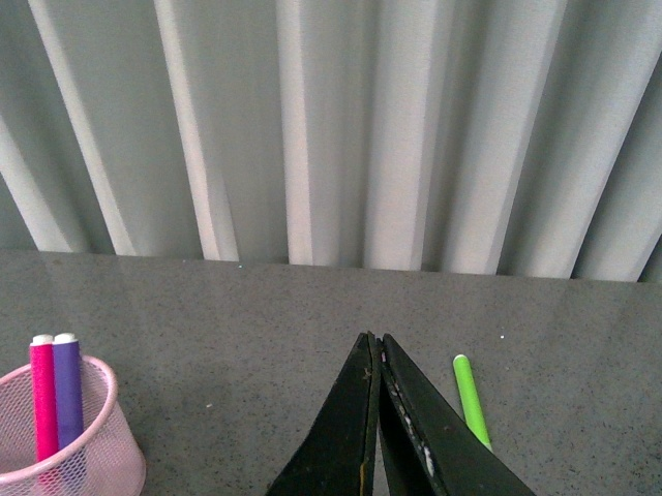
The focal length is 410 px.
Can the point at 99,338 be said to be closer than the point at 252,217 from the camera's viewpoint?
Yes

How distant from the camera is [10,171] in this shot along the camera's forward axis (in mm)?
525

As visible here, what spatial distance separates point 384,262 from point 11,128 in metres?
0.492

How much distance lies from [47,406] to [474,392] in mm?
334

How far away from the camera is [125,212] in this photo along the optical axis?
0.551m

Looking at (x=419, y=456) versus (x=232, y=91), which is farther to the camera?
(x=232, y=91)

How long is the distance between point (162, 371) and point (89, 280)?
0.707 ft

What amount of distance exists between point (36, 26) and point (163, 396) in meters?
0.425

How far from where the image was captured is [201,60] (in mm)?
436

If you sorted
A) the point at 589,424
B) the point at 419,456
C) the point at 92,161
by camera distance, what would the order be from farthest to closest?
1. the point at 92,161
2. the point at 589,424
3. the point at 419,456

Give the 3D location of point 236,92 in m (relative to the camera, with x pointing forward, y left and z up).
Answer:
(0.480, 0.111, 0.188)

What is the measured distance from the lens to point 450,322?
0.476 meters

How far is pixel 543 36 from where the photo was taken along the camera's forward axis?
0.392 metres

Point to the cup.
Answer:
(73,439)

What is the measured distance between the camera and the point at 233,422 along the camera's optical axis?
36.1 cm

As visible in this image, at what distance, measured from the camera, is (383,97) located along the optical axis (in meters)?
0.465

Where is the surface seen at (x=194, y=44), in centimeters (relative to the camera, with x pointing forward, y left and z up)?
(42.4, 14.1, 21.6)

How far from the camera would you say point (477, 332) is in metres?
0.463
